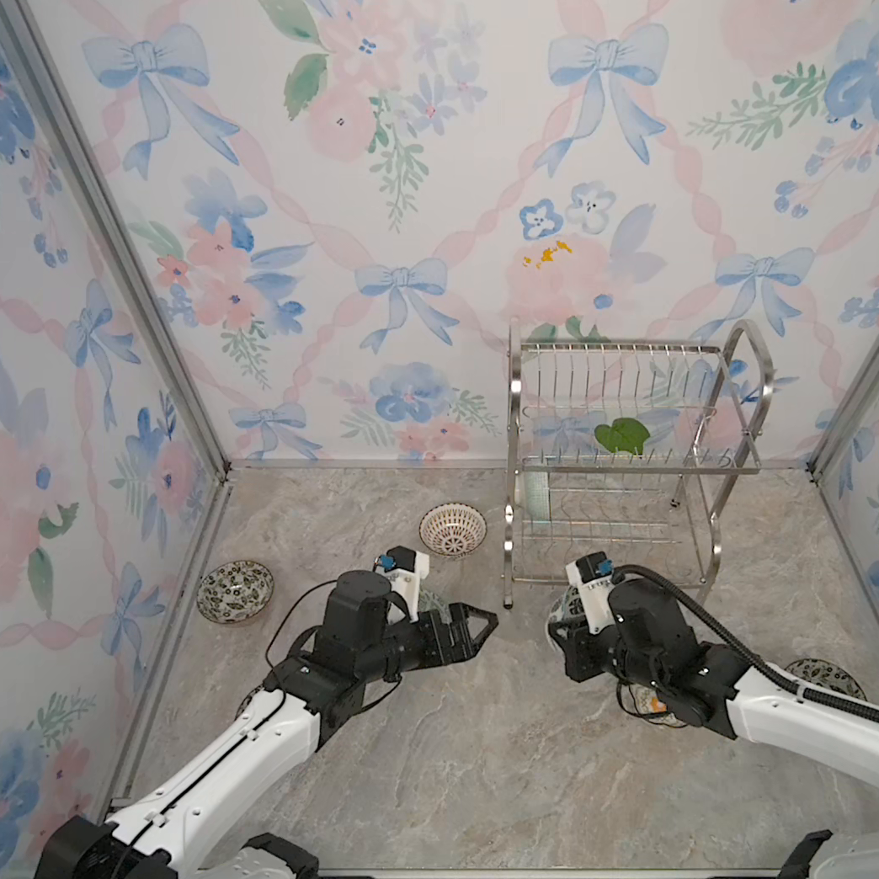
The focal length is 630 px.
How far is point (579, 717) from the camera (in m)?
0.914
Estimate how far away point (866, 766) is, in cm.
50.0
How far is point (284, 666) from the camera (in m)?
0.612
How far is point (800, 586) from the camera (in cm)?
106.3
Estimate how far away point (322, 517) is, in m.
1.151
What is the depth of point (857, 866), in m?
0.588
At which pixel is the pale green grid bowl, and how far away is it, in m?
(535, 489), 1.030 m
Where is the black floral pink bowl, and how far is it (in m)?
(237, 588), 1.026 m
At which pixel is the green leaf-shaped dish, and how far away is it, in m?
(625, 436), 0.880 m
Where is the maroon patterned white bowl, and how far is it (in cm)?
(454, 530), 110.4 cm
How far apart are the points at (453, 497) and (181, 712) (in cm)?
57.2
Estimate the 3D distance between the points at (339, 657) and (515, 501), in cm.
49.7
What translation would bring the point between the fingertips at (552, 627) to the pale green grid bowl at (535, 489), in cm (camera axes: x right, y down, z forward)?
-0.9, -19.8, 18.4
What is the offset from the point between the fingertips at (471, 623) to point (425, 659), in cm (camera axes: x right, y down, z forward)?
-5.1, 2.9, -8.7
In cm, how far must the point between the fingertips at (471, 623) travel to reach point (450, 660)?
10.5
